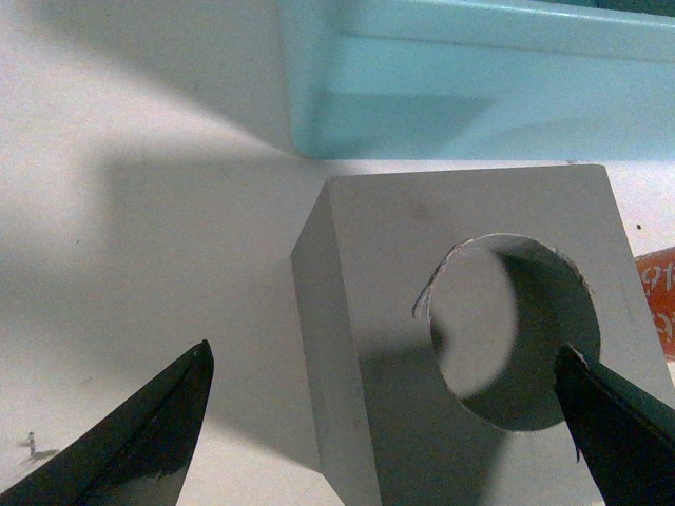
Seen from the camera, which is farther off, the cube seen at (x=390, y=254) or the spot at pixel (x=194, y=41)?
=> The spot at pixel (x=194, y=41)
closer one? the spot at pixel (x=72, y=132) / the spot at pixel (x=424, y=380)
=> The spot at pixel (x=424, y=380)
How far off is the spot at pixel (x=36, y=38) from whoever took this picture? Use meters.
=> About 0.180 meters
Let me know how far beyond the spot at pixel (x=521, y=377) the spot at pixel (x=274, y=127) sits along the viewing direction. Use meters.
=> About 0.079 meters
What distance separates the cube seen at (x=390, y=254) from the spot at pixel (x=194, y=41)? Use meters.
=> About 0.161 meters
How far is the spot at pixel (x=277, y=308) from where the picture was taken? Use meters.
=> About 0.175 meters
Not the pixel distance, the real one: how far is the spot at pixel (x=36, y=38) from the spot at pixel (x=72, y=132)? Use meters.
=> About 0.047 meters
